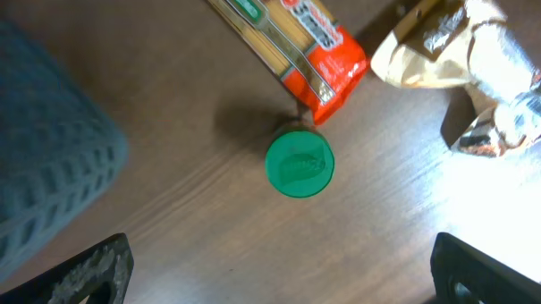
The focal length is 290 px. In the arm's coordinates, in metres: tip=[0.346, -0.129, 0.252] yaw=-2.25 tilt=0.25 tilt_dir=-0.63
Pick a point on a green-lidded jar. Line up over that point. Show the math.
Green-lidded jar: pixel (300, 164)
Where the gripper would land: (287, 145)
Error right in the picture ≈ 0.013 m
Error up in the picture ≈ -0.018 m
Picture right, in the arm's axes = (cos(yaw), sin(yaw)) = (cos(-2.25), sin(-2.25)) = (-0.628, -0.778)
Picture up, in the arm's axes = (-sin(yaw), cos(yaw)) = (0.778, -0.628)
Move = error right * picture right + error up * picture up = 0.013 * (-0.628, -0.778) + (-0.018) * (0.778, -0.628) = (-0.022, 0.001) m
Goal = tip + move = (0.346, -0.129) + (-0.022, 0.001) = (0.324, -0.128) m
Length of the move = sqrt((-0.022)^2 + 0.001^2) = 0.022 m
Lined up before moving (within 0.02 m)? 0.022 >= 0.02, so no
